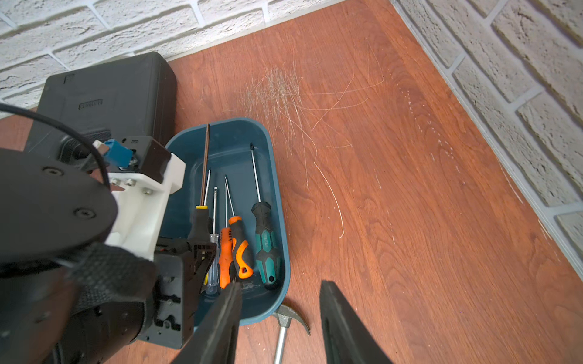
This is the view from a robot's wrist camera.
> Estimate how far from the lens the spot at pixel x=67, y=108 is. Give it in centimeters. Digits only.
36.5
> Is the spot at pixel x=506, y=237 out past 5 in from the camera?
Yes
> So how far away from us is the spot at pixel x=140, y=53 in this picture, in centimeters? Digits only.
43.3
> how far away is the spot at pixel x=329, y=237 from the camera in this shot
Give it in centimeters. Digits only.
29.4
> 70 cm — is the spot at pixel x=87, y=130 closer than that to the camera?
Yes
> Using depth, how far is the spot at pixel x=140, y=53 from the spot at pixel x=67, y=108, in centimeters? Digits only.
16.9
